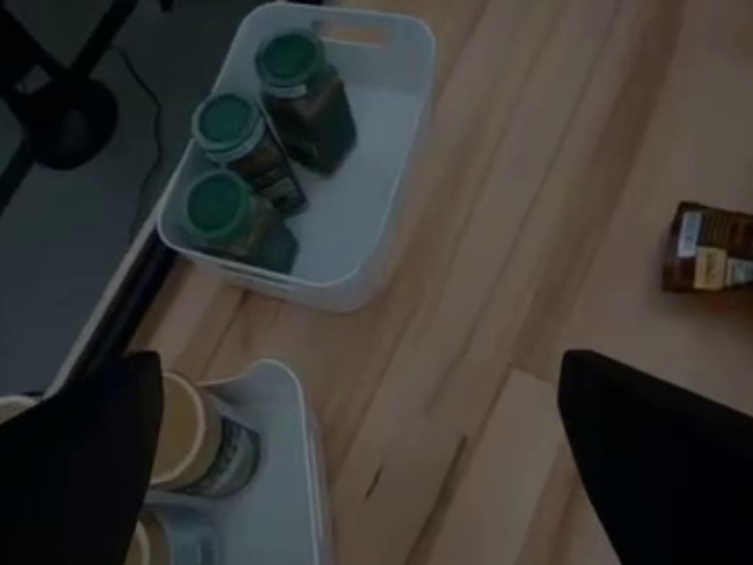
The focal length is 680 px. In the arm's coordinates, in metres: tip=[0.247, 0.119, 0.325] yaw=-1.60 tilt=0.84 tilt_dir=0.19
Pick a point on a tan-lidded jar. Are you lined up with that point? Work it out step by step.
Tan-lidded jar: at (207, 457)
Spot straight below the gripper: (454, 544)
Gap right in the image ≈ -0.116 m
Gap up in the image ≈ 0.035 m
Image right, in the arm's axes = (cos(yaw), sin(yaw)) = (cos(-1.60), sin(-1.60)) = (-0.029, -1.000)
Image up, in the arm's axes = (-sin(yaw), cos(yaw)) = (1.000, -0.029)
Move = gap right * image right + gap up * image up = -0.116 * (-0.029, -1.000) + 0.035 * (1.000, -0.029) = (0.038, 0.115) m
New position = tip + move = (0.247, 0.119) + (0.038, 0.115) = (0.285, 0.234) m
Length of the move = sqrt(0.038^2 + 0.115^2) = 0.121 m
Lined up (within 0.02 m)? 0.121 >= 0.02, so no
